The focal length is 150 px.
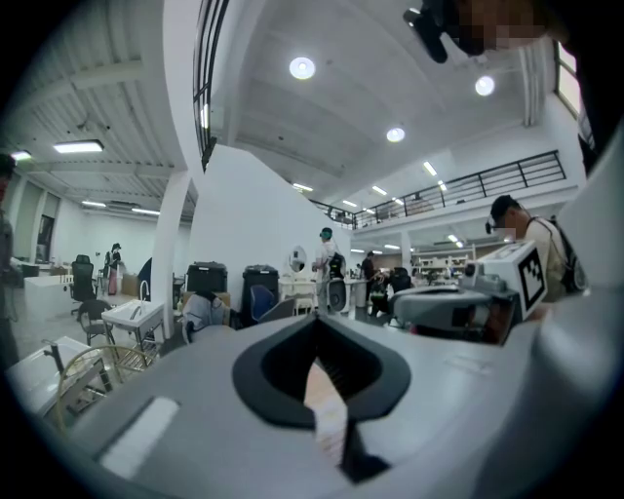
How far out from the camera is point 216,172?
251.6 centimetres

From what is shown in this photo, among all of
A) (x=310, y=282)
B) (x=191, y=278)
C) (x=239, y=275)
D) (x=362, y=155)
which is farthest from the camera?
(x=362, y=155)

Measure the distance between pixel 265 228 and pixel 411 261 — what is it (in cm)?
461.7

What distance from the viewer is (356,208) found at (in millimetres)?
8435

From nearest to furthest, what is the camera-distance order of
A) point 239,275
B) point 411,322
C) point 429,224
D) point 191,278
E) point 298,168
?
point 411,322
point 191,278
point 239,275
point 429,224
point 298,168

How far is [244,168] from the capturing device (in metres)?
2.841

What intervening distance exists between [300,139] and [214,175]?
13.029ft

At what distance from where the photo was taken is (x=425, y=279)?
12.732 feet

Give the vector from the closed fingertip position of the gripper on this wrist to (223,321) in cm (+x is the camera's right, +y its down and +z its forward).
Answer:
(-95.9, 75.9, 120.3)

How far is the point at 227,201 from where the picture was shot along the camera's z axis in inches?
102.87

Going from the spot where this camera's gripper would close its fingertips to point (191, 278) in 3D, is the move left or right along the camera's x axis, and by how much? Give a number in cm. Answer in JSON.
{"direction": "left", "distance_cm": 164.6}

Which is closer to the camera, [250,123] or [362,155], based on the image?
[250,123]

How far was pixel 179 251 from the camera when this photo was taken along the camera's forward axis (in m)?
3.595

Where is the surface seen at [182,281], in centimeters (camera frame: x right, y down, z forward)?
(-280.5, 78.4, 249.3)

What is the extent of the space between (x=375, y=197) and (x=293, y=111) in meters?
6.036

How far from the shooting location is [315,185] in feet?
25.873

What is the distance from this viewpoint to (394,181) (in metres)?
6.444

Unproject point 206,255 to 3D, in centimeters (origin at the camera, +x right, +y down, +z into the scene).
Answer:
(-196.0, 20.2, 233.5)

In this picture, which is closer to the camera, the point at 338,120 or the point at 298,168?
the point at 338,120

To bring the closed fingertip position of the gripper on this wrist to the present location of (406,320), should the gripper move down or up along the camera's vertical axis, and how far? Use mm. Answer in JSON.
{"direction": "down", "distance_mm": 21}

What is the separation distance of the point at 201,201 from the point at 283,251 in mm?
1955

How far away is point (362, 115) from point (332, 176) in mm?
3512

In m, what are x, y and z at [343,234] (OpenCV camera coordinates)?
(0.925, -0.320, 4.411)

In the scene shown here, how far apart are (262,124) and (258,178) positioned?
10.362ft

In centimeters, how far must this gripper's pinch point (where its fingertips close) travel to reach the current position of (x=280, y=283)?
270.0

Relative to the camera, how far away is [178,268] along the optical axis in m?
3.514

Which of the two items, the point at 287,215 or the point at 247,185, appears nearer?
the point at 247,185
